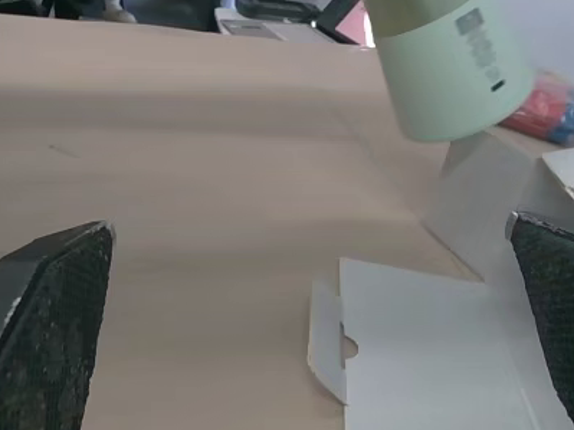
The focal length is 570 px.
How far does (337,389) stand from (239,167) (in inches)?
7.57

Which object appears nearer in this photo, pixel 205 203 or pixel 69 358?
pixel 69 358

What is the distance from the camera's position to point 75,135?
38.9 centimetres

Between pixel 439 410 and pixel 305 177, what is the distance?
0.648 feet

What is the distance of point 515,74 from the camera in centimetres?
28.0

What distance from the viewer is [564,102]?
0.567m

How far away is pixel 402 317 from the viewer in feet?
0.966

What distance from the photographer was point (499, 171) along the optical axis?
12.21 inches

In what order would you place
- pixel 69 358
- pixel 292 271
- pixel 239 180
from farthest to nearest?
pixel 239 180 → pixel 292 271 → pixel 69 358

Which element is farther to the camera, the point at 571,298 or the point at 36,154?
the point at 36,154

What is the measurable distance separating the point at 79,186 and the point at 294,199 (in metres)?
0.135

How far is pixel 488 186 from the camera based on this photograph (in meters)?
0.320

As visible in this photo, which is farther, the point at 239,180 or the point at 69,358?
the point at 239,180

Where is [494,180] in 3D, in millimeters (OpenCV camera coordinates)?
(113, -19, 314)

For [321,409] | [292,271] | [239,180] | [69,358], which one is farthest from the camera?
[239,180]

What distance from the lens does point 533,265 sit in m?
0.095

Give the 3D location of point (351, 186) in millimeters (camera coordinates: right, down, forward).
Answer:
(45, -21, 405)

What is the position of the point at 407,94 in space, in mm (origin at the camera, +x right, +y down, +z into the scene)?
(62, -62, 292)

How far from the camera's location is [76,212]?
0.315 metres

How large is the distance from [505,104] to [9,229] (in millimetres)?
261

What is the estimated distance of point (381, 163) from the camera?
447 millimetres

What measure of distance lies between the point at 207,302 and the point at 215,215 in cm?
7.8

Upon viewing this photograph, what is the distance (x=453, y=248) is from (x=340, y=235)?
2.79 inches
